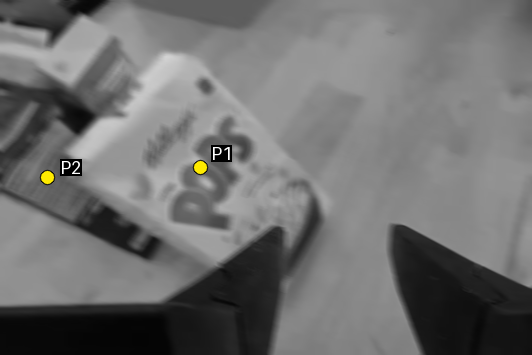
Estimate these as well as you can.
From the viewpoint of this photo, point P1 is 15.2 centimeters away.
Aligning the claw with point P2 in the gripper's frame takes 14.0 centimeters left and 0.3 centimeters up.
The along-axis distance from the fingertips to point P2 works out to 5.2 centimeters.
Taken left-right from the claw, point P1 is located 6.1 centimeters left.
